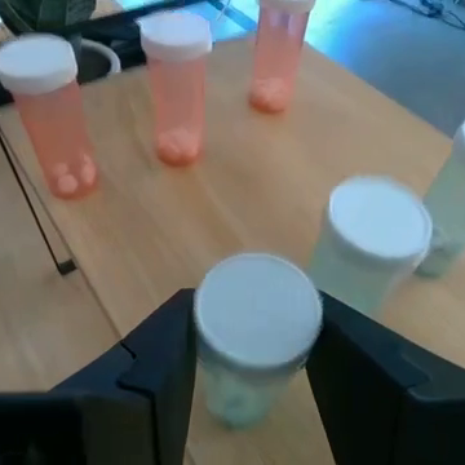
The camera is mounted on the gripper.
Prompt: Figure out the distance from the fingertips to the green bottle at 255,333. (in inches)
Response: 0.9 in

